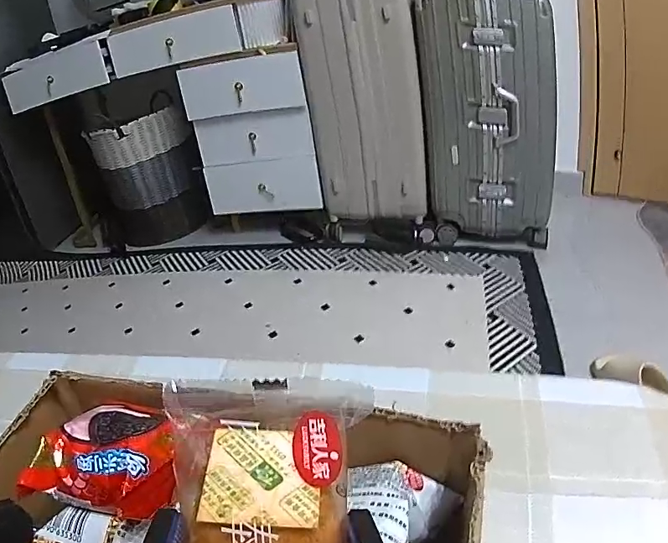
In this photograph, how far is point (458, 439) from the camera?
19.3 cm

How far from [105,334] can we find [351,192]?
0.928 meters

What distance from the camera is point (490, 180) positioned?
1608mm

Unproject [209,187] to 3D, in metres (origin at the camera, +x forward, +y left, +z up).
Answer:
(1.844, 0.444, 0.318)

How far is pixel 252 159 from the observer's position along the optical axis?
69.60 inches

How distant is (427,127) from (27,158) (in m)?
1.619

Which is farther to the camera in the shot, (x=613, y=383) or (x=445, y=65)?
(x=445, y=65)

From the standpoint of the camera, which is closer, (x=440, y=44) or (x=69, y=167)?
(x=440, y=44)

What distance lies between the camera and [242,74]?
159.1 cm

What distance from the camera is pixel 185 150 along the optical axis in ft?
6.277

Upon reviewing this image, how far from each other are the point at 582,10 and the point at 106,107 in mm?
1941

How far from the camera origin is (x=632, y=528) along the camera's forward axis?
254 millimetres

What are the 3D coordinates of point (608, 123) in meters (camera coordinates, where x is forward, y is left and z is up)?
(1.980, -1.199, 0.708)

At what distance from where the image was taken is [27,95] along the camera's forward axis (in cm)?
168.6

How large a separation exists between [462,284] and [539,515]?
4.150ft

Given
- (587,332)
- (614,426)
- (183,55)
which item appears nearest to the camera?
(614,426)

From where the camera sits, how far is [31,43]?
74.51 inches

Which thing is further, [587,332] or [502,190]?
[502,190]

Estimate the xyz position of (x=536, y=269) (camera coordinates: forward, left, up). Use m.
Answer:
(1.562, -0.645, 0.032)

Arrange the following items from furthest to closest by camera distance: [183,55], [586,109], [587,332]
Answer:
[586,109] → [183,55] → [587,332]

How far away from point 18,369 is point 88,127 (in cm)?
164.9

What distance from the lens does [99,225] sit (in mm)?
2085

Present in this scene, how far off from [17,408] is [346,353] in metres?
0.944
